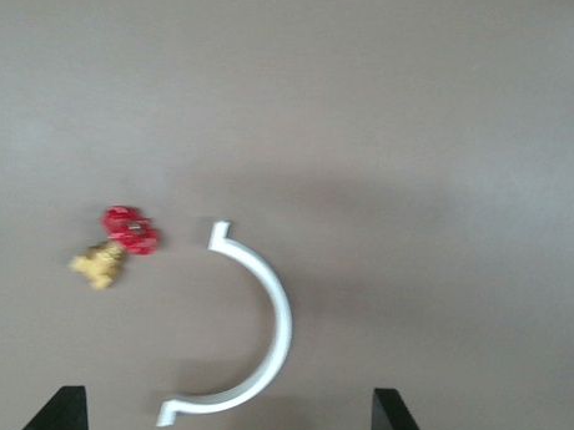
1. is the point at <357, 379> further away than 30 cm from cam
yes
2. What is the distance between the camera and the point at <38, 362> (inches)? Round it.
17 in
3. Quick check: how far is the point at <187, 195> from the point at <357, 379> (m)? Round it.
0.24 m
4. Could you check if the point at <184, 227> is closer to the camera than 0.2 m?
no
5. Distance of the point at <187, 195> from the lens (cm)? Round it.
44 cm
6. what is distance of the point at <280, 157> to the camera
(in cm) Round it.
45 cm
